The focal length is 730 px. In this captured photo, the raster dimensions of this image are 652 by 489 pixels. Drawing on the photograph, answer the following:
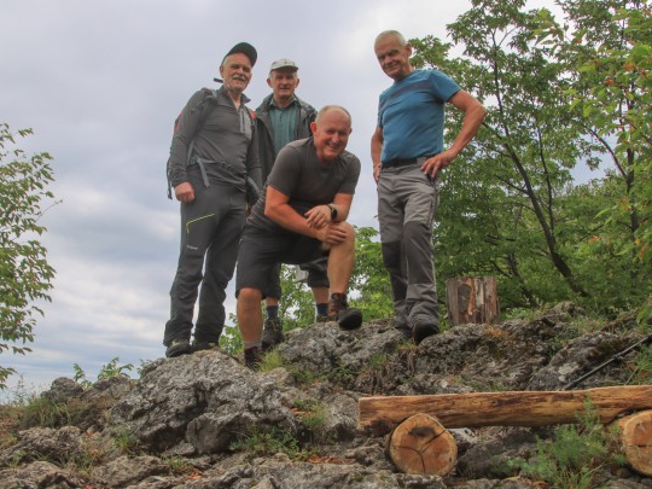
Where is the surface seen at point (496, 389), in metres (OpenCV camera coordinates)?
(1.40, 1.19, 5.95)

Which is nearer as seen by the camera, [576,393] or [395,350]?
[576,393]

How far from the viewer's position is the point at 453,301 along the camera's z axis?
25.5 ft

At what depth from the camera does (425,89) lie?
272 inches

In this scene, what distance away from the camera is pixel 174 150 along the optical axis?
24.3 ft

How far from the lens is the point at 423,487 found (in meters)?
4.02

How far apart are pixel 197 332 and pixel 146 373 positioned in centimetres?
113

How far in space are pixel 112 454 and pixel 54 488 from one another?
2.68 feet

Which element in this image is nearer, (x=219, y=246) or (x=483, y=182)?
(x=219, y=246)

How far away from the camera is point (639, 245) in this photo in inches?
205

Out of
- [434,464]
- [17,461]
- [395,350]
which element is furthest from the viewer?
[395,350]

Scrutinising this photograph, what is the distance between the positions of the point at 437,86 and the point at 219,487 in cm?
430

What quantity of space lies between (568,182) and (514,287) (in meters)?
5.78

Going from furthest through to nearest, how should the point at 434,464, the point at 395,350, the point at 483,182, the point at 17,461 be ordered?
the point at 483,182 > the point at 395,350 > the point at 17,461 > the point at 434,464

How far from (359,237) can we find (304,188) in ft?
47.9

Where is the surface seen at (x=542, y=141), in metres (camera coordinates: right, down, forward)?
(5.36, -2.54, 18.01)

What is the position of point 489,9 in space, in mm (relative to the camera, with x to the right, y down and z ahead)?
(4029, -5799, 17965)

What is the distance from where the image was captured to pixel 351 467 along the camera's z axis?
413 centimetres

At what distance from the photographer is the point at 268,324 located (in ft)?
26.7

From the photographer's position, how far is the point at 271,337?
801 cm

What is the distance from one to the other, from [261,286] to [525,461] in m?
3.35

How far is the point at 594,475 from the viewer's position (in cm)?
432

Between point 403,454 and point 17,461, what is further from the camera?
point 17,461
